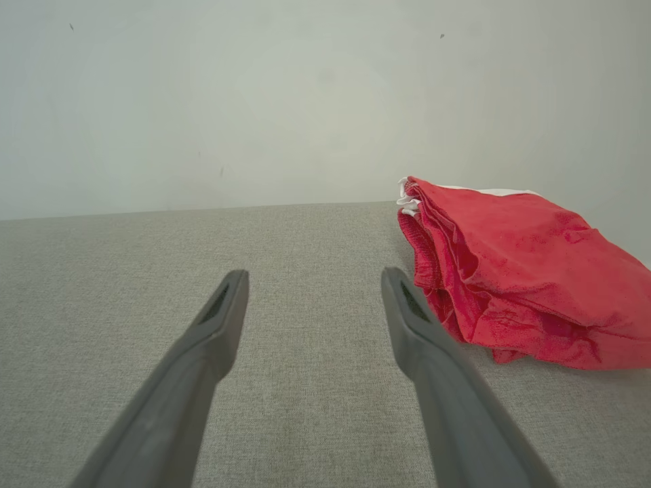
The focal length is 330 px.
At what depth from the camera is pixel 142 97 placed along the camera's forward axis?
571mm

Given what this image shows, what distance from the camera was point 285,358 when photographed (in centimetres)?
23.3

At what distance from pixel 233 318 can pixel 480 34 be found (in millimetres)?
628

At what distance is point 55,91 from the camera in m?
0.562

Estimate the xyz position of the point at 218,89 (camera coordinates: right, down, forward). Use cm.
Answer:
(-17.8, -25.5, 57.0)

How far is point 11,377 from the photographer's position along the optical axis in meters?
0.223

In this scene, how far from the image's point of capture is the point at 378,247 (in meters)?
0.355

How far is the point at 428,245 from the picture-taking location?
0.878 feet

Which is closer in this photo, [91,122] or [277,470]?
[277,470]

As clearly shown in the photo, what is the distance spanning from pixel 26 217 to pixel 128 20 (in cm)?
44.0

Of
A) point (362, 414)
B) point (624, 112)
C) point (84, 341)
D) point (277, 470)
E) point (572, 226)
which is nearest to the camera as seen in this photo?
point (277, 470)

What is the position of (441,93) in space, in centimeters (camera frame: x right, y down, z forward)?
(19.6, -25.4, 57.7)

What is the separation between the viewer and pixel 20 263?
1.128 feet

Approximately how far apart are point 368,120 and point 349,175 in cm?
10.2

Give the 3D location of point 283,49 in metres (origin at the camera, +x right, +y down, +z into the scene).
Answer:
(-0.067, -0.307, 0.545)

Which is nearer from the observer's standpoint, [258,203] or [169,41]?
[169,41]

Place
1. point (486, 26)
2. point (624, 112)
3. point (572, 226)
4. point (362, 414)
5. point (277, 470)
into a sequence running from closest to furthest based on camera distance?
point (277, 470) < point (362, 414) < point (572, 226) < point (486, 26) < point (624, 112)

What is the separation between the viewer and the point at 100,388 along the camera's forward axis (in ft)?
0.711

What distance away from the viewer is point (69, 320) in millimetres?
270

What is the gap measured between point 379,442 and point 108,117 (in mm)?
660

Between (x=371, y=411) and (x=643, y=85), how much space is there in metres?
0.747

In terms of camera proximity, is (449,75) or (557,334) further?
(449,75)

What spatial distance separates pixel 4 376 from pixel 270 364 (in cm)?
19.3
